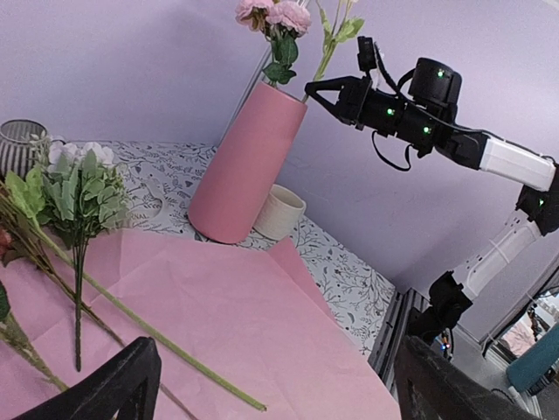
Question: To tap the vase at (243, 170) on the edge nearest to the gripper, which edge should the gripper aim for, left or right as seen by the camera?
Answer: right

Question: Suppose the picture is rotated 180 degrees. Which side of the gripper would the vase then be on, right or left?
Answer: right

